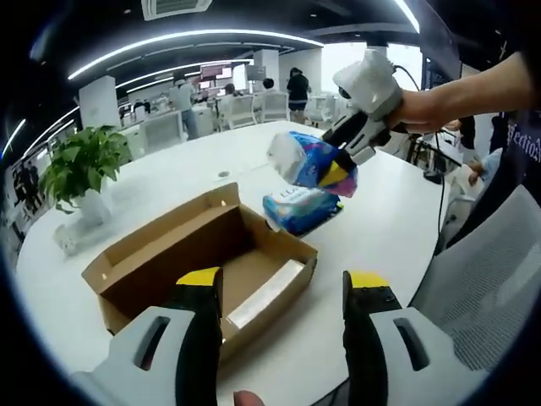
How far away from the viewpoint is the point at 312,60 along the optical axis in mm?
4830

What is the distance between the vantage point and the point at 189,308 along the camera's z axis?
2.42 inches

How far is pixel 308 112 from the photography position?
12.041 ft

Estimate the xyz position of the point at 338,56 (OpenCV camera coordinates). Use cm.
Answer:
(192.2, -447.0, 418.3)

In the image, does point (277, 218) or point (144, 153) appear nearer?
point (277, 218)

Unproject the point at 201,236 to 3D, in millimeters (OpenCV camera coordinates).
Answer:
(-118, 61, 255)

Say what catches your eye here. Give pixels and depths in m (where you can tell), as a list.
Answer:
- green plant (80, 161)
- white table (406, 228): 0.343 m

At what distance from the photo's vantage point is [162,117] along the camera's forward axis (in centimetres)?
135.1

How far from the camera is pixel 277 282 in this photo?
201mm

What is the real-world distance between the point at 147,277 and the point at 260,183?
391mm

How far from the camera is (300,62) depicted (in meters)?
5.18

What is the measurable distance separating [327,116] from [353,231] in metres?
4.03

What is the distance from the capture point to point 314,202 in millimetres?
349

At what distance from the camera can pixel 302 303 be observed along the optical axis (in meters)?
0.23

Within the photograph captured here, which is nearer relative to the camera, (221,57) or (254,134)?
(254,134)

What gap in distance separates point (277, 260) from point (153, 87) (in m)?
6.78

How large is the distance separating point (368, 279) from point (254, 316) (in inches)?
5.11

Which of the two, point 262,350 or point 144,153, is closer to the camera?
point 262,350
